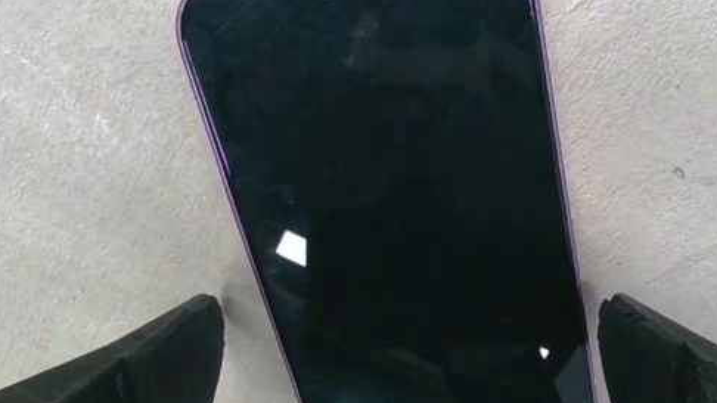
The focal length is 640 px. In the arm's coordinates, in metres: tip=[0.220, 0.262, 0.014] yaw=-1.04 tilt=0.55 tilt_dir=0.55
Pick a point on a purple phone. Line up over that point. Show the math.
Purple phone: pixel (365, 40)
Going straight down, the gripper lands at: (410, 307)
Offset right in the image: about -0.009 m
Offset up in the image: about 0.060 m
Image right, in the arm's axes = (cos(yaw), sin(yaw)) = (cos(-1.04), sin(-1.04)) = (0.506, -0.862)
Image up, in the arm's axes = (-sin(yaw), cos(yaw)) = (0.862, 0.506)
Move = offset right * image right + offset up * image up = -0.009 * (0.506, -0.862) + 0.060 * (0.862, 0.506) = (0.047, 0.038) m
New position = tip + move = (0.220, 0.262) + (0.047, 0.038) = (0.267, 0.300) m
Distance to move = sqrt(0.047^2 + 0.038^2) = 0.060 m
Lined up before the move (within 0.02 m)? 0.060 >= 0.02, so no
